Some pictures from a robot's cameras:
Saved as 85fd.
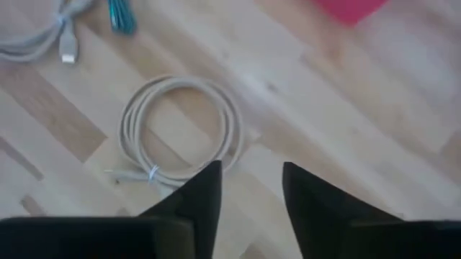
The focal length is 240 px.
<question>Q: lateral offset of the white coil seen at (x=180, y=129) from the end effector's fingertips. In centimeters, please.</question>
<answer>7.7 centimetres left</answer>
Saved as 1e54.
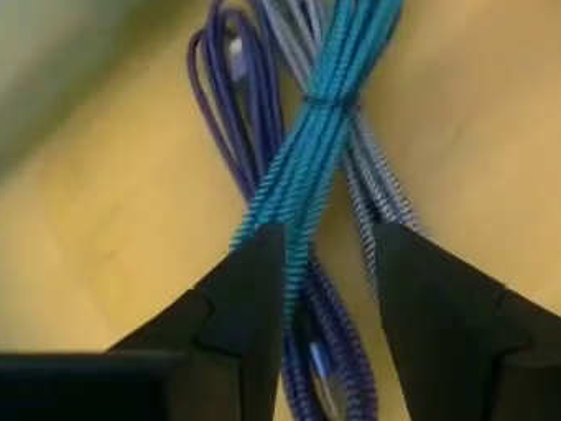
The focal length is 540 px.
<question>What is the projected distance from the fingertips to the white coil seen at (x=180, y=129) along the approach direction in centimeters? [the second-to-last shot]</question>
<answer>roughly 19.2 centimetres</answer>
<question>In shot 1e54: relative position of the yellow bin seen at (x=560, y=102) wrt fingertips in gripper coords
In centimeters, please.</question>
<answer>7.9 centimetres right / 1.3 centimetres up / 7.2 centimetres forward</answer>
